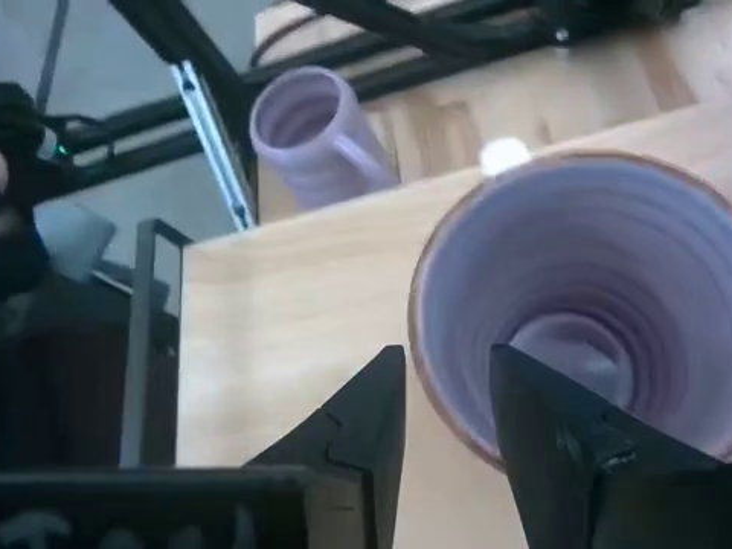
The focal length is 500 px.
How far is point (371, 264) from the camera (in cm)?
25.3
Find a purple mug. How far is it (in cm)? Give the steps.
Pixel: (325, 150)
Edge pixels: (271, 166), (365, 115)
Apparent size = √((365 − 271)² + (166 − 115)²) = 107 px
Real size ≈ 7.9 cm
Distance from the camera = focal length × real size ÷ apparent size = 500 × 7.9 ÷ 107 = 36.9 cm
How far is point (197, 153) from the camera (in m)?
0.509
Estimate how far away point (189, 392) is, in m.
0.256
